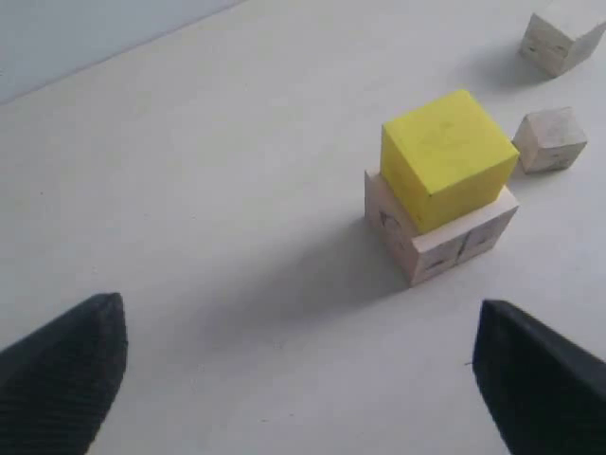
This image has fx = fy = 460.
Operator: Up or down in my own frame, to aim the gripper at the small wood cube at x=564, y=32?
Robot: The gripper should go up.
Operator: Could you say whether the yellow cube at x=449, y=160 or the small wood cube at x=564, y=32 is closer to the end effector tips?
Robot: The yellow cube is closer.
